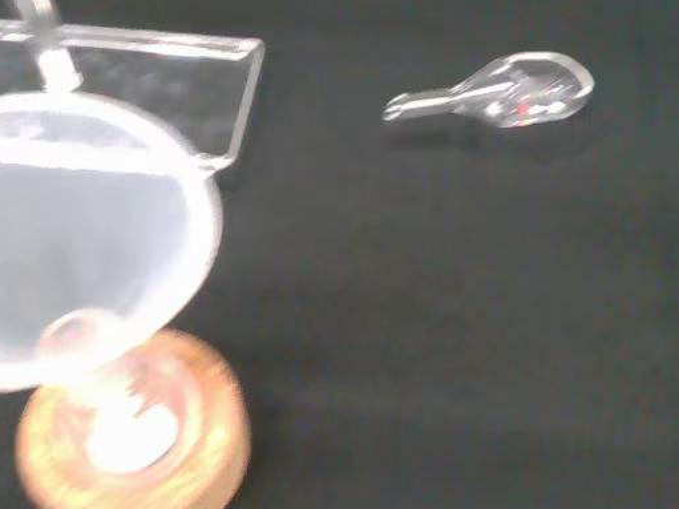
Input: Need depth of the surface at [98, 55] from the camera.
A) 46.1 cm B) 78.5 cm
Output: A)
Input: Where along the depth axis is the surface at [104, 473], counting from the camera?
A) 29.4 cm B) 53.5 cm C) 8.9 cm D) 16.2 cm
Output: A)
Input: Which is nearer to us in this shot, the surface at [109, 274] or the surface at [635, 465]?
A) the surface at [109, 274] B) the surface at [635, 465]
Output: A)
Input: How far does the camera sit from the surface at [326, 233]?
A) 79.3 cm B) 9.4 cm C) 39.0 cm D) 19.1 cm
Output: C)
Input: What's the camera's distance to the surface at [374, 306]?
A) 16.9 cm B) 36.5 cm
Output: B)
